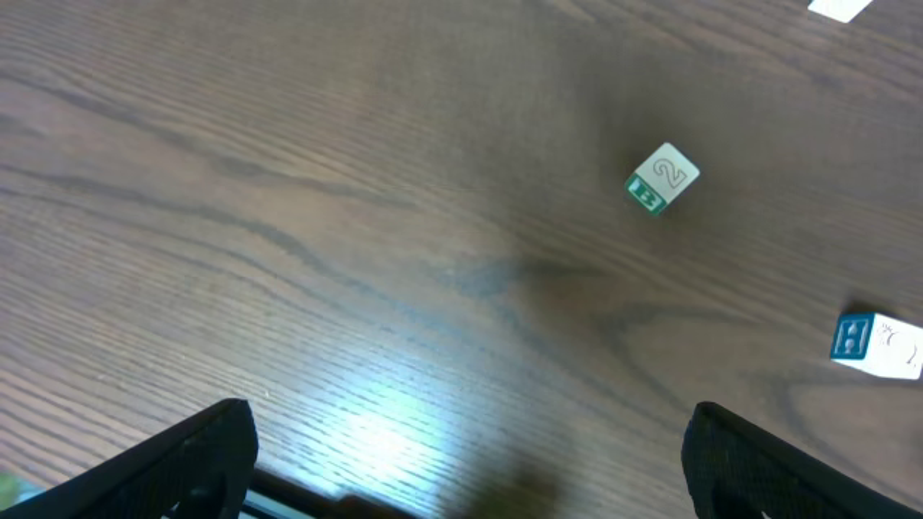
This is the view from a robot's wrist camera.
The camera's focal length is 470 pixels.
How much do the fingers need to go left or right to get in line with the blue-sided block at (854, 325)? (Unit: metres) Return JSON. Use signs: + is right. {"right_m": 0.242}
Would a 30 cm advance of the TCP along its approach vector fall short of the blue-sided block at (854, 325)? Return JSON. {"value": false}
